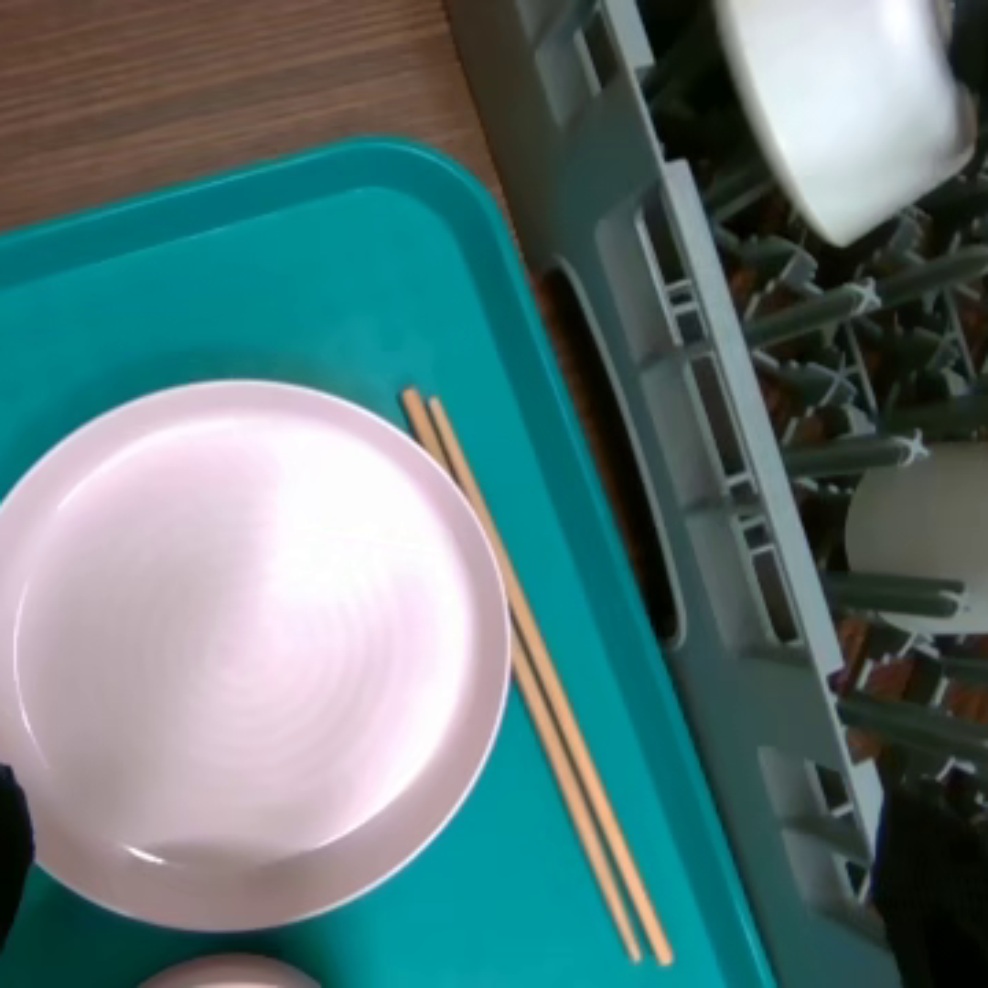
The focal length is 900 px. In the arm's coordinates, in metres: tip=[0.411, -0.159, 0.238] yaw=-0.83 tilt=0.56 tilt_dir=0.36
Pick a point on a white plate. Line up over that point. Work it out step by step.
White plate: pixel (229, 671)
Spot straight below the gripper: (299, 627)
Error right in the picture ~ -0.025 m
Error up in the picture ~ -0.015 m
Picture right, in the arm's axes = (cos(yaw), sin(yaw)) = (cos(-0.83), sin(-0.83)) = (0.675, -0.738)
Picture up, in the arm's axes = (-sin(yaw), cos(yaw)) = (0.738, 0.675)
Move = error right * picture right + error up * picture up = -0.025 * (0.675, -0.738) + (-0.015) * (0.738, 0.675) = (-0.028, 0.008) m
New position = tip + move = (0.411, -0.159) + (-0.028, 0.008) = (0.383, -0.151) m
Distance to move = sqrt((-0.028)**2 + 0.008**2) = 0.029 m
Lined up to begin with (within 0.02 m)? 0.029 >= 0.02, so no
